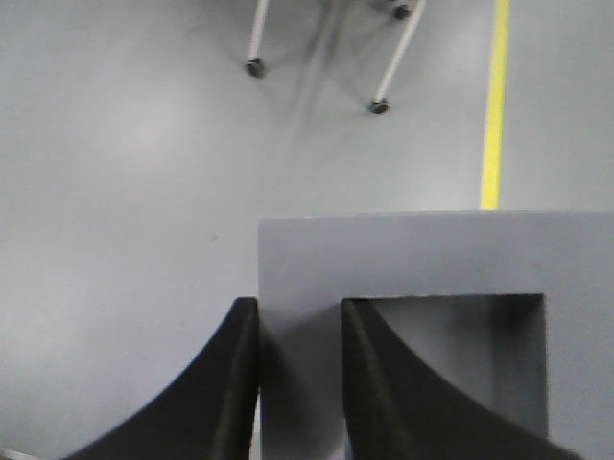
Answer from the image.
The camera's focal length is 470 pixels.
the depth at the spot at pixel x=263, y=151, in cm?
Approx. 141.7 cm
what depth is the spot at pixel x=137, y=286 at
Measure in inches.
Approx. 45.2 in
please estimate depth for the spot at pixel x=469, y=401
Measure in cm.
Approx. 7.4 cm
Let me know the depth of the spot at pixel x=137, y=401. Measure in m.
Approx. 1.031 m
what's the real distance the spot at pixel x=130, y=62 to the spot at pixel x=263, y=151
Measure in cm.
Approx. 50.3 cm
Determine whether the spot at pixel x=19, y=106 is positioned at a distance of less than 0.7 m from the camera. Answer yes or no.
No
